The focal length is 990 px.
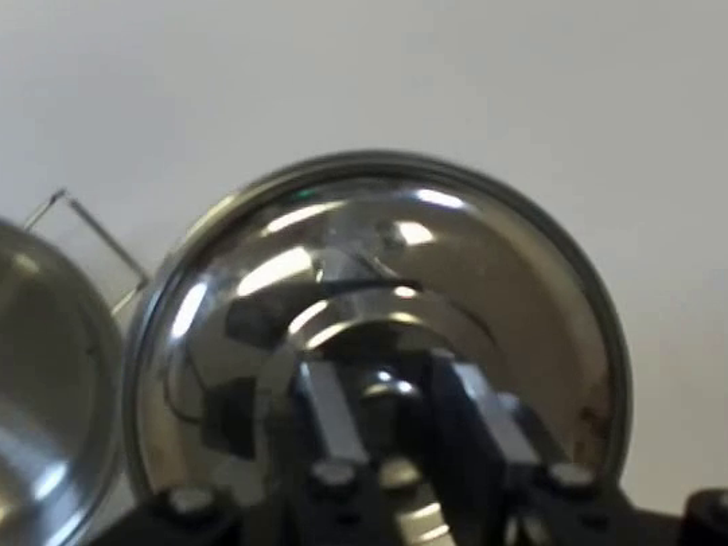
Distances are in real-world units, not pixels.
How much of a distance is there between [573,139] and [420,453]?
6.52 inches

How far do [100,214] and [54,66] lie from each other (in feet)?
0.139

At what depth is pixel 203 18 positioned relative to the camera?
0.277 meters

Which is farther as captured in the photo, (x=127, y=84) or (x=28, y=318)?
(x=127, y=84)

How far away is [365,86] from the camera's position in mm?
291

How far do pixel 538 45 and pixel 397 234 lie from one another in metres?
0.135

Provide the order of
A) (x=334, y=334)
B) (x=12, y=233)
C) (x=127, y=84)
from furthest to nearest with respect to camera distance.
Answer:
1. (x=127, y=84)
2. (x=12, y=233)
3. (x=334, y=334)

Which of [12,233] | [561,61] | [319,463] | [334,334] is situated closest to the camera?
[319,463]

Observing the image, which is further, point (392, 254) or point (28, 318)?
point (28, 318)

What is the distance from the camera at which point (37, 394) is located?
23.4 cm

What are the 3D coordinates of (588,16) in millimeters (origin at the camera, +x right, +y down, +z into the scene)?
(64, -75, 309)

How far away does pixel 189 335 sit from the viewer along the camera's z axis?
187mm

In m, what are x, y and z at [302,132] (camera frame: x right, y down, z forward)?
(-0.018, -0.040, 0.287)

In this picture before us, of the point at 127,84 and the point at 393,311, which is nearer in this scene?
the point at 393,311

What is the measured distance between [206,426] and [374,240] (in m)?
0.048

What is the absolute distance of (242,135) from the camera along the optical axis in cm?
28.2

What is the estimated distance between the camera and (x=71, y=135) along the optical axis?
0.269 metres

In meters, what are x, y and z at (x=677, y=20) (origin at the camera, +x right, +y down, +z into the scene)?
(0.091, -0.075, 0.317)

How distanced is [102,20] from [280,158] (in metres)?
0.063

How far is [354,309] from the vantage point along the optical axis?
0.617 feet

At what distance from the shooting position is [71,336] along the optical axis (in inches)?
9.30

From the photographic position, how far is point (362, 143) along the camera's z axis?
292 mm

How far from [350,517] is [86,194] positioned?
177 mm
